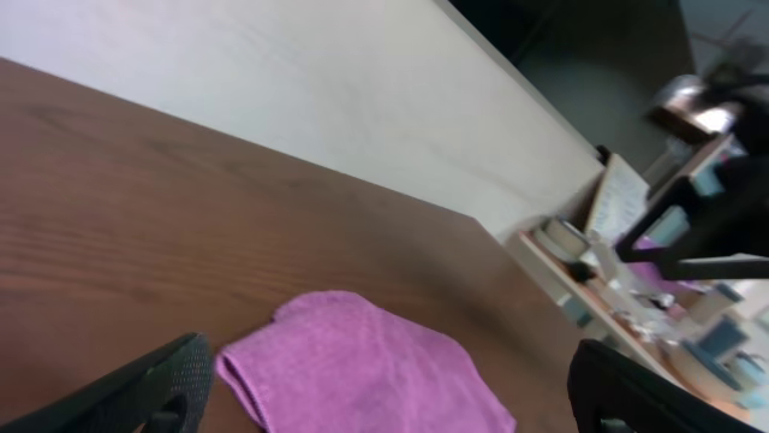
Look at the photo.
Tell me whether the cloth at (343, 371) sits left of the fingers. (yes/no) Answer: yes
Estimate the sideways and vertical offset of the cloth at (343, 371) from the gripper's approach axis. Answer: 40 millimetres to the left; 204 millimetres down
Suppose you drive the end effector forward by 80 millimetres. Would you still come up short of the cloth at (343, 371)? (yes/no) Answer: yes
